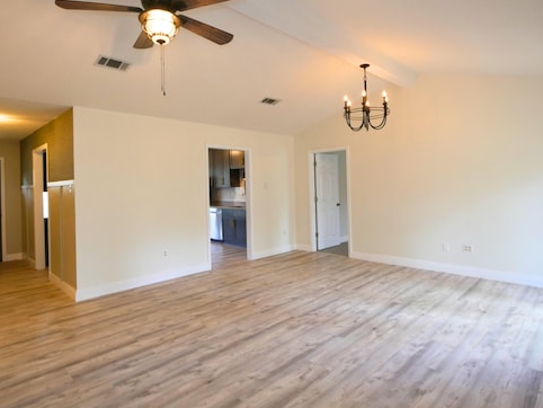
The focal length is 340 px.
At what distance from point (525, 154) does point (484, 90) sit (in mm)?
1024

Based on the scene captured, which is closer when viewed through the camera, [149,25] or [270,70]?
[149,25]

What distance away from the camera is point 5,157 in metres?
6.57

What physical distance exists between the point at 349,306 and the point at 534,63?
3438mm

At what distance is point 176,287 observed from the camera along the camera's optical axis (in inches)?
187

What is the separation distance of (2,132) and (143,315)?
15.1 feet

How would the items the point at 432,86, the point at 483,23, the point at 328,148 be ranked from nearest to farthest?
1. the point at 483,23
2. the point at 432,86
3. the point at 328,148

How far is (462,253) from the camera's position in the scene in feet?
17.3

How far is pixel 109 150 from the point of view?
443 cm

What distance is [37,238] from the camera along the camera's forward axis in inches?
236

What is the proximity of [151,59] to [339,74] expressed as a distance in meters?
2.67

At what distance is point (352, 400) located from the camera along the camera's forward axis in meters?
2.35

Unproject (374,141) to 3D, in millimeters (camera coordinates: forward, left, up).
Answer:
(5985, -1790, 1108)

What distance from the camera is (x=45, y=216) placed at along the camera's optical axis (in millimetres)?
5979

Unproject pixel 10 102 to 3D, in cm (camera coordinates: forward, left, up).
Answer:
(382, 312, 122)

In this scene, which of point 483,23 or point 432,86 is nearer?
point 483,23

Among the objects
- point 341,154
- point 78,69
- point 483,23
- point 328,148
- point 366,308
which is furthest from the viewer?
point 341,154

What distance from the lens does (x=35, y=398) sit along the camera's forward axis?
7.63 ft

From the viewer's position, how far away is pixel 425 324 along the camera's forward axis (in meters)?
3.55

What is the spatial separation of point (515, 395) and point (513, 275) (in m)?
2.98

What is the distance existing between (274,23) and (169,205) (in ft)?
10.5

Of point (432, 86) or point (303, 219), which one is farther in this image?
point (303, 219)

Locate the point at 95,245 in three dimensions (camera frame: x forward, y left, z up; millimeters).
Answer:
(4347, 2300, -528)
